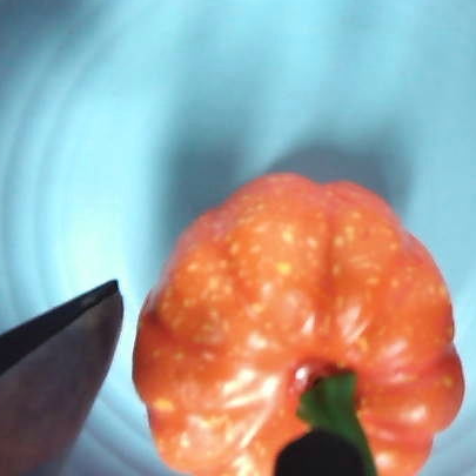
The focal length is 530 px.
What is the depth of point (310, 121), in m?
0.17
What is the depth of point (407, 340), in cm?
11.3
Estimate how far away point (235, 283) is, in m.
0.11
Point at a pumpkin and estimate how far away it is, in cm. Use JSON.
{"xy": [301, 313], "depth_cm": 11.0}
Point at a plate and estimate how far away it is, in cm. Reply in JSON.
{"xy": [301, 53], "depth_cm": 16.2}
